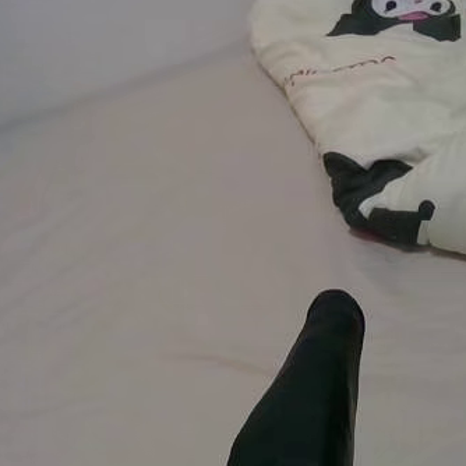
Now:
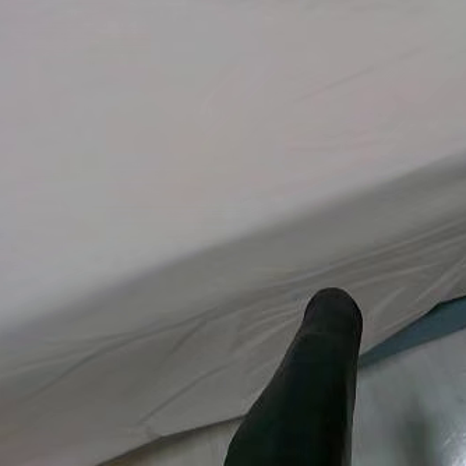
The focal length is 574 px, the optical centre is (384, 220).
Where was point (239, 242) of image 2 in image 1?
out of view
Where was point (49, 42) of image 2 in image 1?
[192, 424]
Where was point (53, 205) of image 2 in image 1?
out of view
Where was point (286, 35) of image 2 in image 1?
[380, 418]
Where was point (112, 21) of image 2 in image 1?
[241, 404]
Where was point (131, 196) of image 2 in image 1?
out of view
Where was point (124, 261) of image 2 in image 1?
out of view
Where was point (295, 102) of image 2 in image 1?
out of view
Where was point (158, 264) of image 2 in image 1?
out of view
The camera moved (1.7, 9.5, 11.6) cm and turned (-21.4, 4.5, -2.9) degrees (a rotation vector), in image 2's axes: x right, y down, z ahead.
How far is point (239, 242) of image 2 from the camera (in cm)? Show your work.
Same point in image 1: out of view, so can't triangulate
Estimated depth ≈ 31.9 cm
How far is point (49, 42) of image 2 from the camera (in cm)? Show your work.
Same point in image 1: (192, 424)
Lens distortion: too large to triangulate
Estimated depth ≈ 36.6 cm
